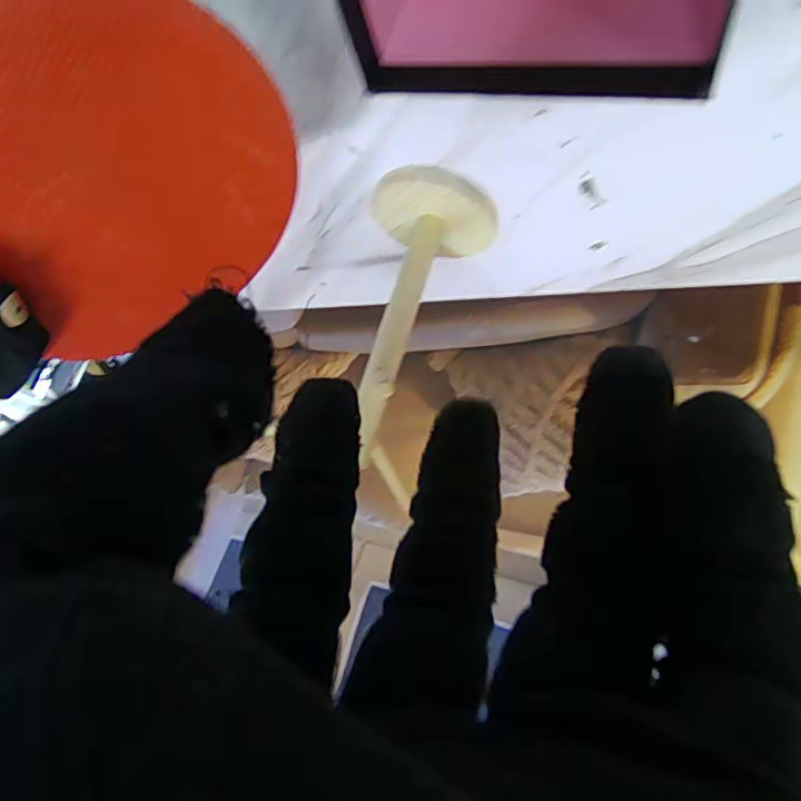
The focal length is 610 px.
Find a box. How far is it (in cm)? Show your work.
Pixel: (534, 77)
Edges: (355, 50), (721, 50)
Apparent span = 721 − 355 = 366 px
True span ≈ 12.9 cm
Depth = focal length × true span / apparent span = 610 × 12.9 / 366 = 21.5 cm
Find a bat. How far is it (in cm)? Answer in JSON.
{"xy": [55, 168], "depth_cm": 21.1}
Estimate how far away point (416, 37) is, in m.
0.242
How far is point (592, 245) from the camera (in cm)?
41.6
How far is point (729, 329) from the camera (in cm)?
49.5
